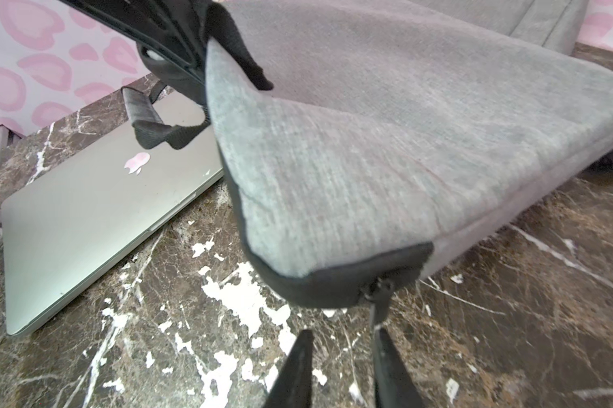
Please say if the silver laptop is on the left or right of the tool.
left
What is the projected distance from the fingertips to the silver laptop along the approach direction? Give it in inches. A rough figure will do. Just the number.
8
